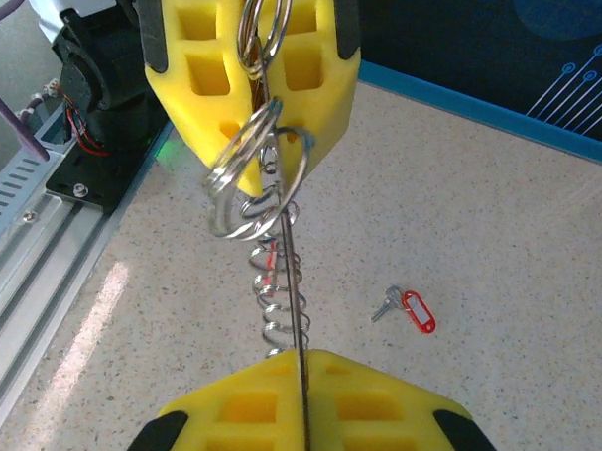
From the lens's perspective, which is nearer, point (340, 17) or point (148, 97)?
point (340, 17)

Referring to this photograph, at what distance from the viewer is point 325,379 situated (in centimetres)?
7.5

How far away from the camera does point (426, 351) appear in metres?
0.395

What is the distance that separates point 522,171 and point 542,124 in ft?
0.511

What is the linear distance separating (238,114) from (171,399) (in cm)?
30.0

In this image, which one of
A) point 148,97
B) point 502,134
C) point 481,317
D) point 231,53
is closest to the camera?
point 231,53

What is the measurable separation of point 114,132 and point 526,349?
495 mm

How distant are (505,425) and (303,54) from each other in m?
0.414

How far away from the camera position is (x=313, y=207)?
45.7 cm

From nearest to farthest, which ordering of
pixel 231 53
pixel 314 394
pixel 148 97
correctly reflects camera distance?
pixel 314 394
pixel 231 53
pixel 148 97

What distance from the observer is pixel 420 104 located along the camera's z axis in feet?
1.990

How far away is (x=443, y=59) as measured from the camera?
626 mm

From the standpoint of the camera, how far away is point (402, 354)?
15.26 inches

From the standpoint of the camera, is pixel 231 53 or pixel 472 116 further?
pixel 472 116

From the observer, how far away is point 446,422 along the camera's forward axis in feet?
0.196

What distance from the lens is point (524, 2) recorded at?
535 millimetres

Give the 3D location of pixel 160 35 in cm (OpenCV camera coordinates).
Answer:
(-3.4, -4.7, 9.5)

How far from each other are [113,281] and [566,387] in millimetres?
477

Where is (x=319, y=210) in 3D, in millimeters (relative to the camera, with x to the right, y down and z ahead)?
(22, -17, 456)

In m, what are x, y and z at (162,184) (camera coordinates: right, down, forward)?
(-0.152, -0.045, 0.427)

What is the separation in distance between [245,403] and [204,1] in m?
0.092

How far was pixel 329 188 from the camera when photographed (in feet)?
1.564

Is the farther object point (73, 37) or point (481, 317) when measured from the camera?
point (481, 317)
